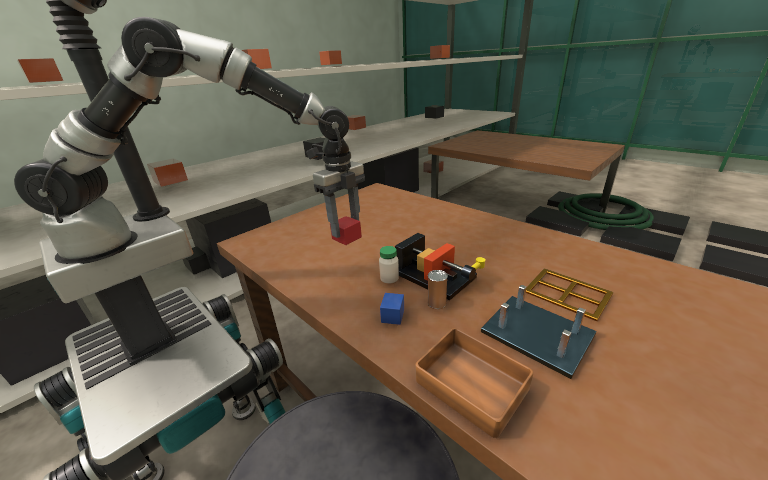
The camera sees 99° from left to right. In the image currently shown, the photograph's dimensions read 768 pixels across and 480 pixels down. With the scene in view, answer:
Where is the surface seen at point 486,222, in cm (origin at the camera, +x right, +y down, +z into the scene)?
(40.0, -6.8, 129.5)

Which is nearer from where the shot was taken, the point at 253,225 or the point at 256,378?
the point at 256,378

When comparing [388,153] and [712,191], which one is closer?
[388,153]

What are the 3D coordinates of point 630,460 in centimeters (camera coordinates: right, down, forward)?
(39.0, 34.8, 52.4)

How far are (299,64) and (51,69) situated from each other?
3.79 metres

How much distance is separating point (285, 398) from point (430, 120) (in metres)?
3.50

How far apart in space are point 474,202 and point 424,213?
2.24 meters

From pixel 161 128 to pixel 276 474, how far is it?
4.58 meters

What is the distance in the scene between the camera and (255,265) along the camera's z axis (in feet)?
3.62

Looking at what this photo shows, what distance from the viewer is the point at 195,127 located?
4.34m

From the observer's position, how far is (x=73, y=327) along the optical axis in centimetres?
168.9

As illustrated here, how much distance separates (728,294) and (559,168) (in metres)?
1.73

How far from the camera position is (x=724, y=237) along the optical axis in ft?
8.16

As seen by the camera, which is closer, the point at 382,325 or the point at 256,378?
the point at 382,325

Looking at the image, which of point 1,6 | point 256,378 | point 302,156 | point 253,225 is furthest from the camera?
point 1,6

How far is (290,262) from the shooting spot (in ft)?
3.63

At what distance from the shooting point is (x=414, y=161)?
11.310 ft

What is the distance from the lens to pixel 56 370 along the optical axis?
165.2 centimetres

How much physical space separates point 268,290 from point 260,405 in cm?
41.1

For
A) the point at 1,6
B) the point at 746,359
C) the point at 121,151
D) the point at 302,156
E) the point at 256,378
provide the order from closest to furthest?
the point at 746,359 → the point at 121,151 → the point at 256,378 → the point at 302,156 → the point at 1,6

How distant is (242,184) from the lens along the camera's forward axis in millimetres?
2195

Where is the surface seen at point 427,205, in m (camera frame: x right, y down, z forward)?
(0.193, -0.153, 1.476)

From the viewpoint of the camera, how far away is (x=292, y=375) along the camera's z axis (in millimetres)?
1459
